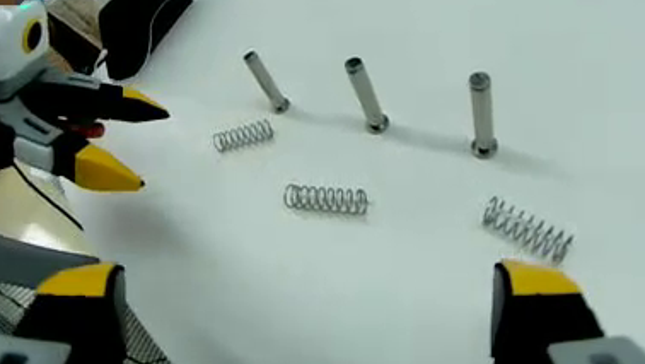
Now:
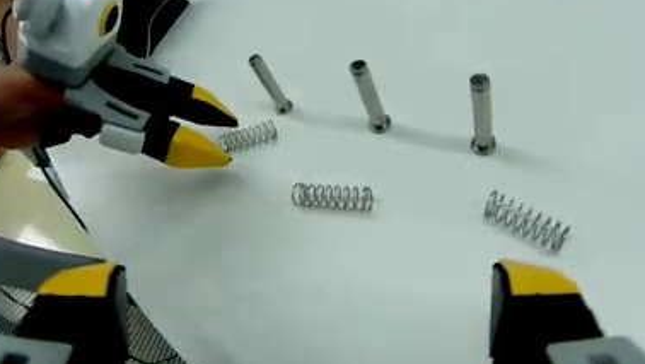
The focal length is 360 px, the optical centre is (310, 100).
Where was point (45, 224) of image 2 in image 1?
[47, 223]
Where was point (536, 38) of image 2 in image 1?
[541, 37]
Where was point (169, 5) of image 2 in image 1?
[172, 3]
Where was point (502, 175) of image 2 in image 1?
[503, 179]
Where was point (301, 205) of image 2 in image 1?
[293, 208]
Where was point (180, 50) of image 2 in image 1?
[180, 47]
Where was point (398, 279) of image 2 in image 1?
[390, 286]
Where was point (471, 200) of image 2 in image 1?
[470, 206]
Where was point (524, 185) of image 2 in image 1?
[525, 190]
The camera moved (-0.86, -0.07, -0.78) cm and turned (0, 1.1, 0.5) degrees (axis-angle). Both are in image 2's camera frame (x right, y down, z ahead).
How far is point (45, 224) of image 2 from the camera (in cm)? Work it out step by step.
Match in image 1: (47, 223)
Lens distortion: too large to triangulate
Depth by eye: about 170.5 cm
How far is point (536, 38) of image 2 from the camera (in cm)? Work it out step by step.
Match in image 1: (541, 37)
Lens distortion: too large to triangulate
Depth by eye: about 25.6 cm
